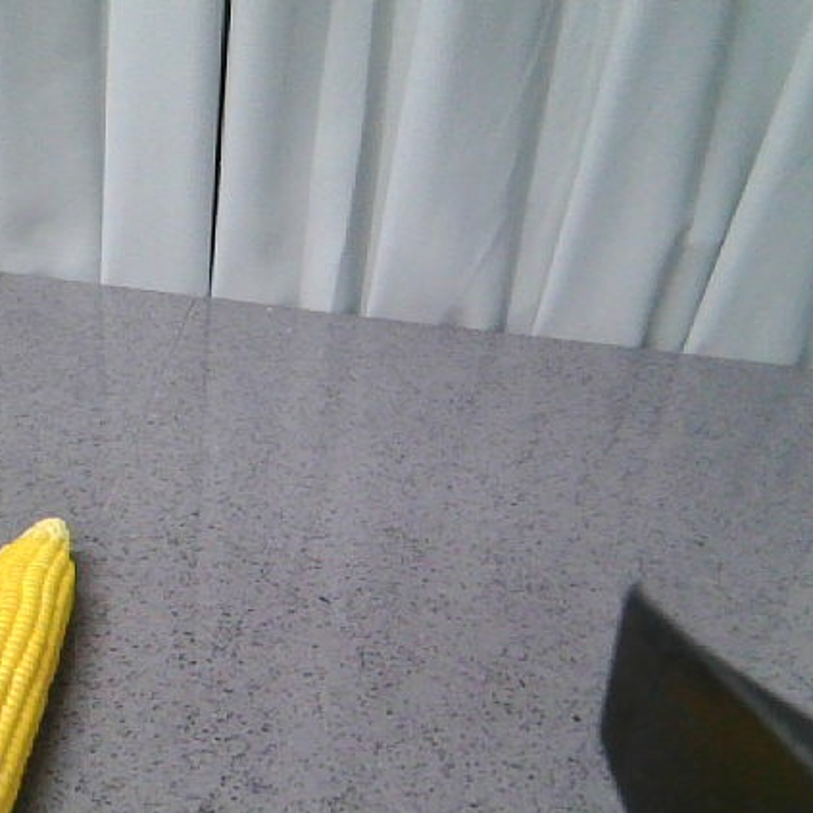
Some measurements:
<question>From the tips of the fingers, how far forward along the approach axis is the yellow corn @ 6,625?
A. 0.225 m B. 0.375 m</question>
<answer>A</answer>
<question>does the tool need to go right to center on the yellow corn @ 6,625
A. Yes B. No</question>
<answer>B</answer>
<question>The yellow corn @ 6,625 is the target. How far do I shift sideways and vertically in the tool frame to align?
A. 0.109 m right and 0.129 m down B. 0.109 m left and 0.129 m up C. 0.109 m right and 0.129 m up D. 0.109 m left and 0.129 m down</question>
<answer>D</answer>
